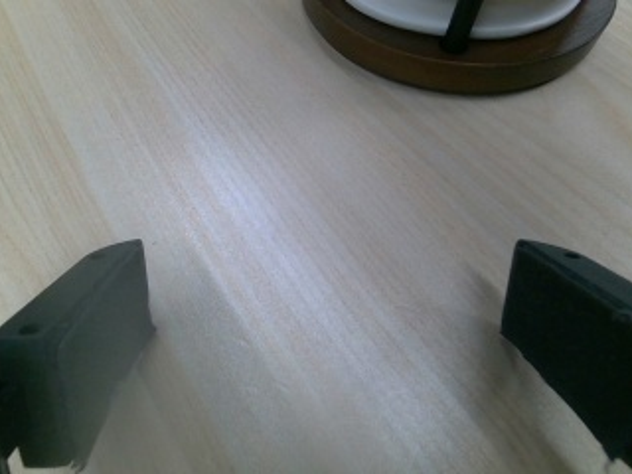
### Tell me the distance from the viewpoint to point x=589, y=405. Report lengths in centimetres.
around 7.2 centimetres

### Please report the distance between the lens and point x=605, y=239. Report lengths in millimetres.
around 117 millimetres

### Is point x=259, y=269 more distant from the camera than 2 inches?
yes

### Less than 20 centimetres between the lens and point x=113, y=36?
yes

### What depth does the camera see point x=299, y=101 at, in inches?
around 5.3 inches

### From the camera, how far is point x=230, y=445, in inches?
around 3.5 inches

